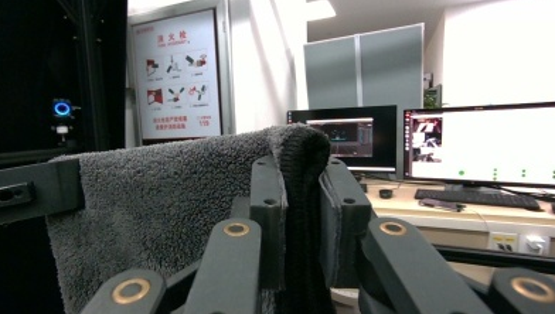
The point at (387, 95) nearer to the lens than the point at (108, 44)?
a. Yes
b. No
b

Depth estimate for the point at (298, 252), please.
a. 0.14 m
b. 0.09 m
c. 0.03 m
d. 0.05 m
b

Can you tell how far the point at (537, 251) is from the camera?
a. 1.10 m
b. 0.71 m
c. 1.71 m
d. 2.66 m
a

